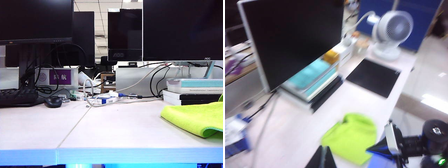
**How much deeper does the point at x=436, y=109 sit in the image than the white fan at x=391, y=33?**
Roughly 900 millimetres.

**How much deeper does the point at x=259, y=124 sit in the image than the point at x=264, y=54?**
Roughly 196 millimetres.

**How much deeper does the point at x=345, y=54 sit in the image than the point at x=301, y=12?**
Roughly 468 millimetres.

